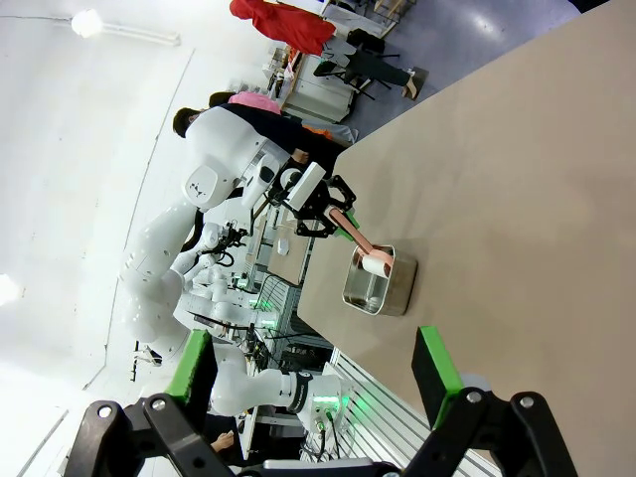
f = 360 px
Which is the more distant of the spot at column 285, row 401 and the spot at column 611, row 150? The spot at column 285, row 401
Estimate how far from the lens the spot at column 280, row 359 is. 2.10m
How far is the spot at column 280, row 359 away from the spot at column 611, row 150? 2.05m
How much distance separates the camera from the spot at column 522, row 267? 0.39m
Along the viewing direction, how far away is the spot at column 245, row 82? 4.03m
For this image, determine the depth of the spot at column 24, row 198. 3.14m
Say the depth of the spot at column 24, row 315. 3.21m
